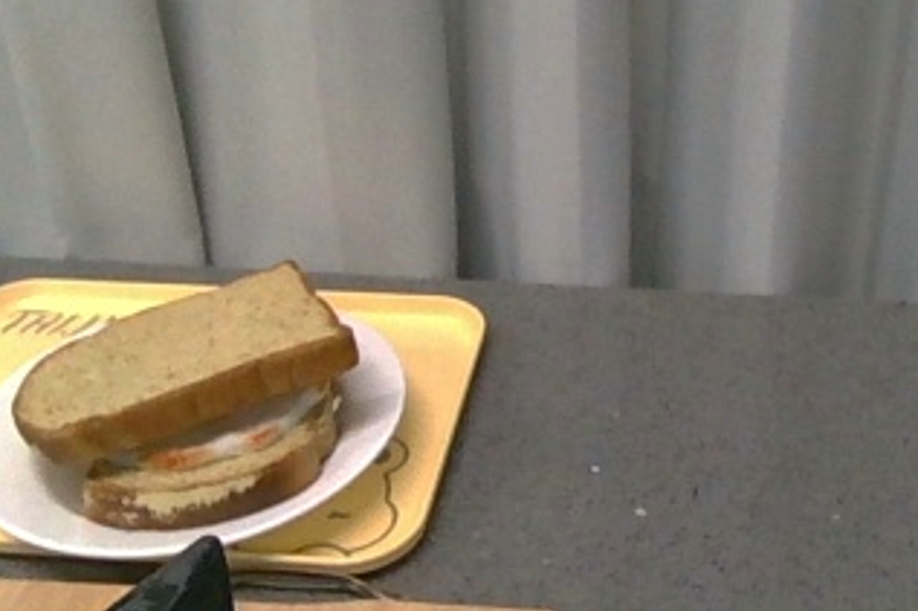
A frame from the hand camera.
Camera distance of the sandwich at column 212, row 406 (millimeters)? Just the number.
497
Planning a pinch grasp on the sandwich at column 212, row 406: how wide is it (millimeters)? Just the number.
132
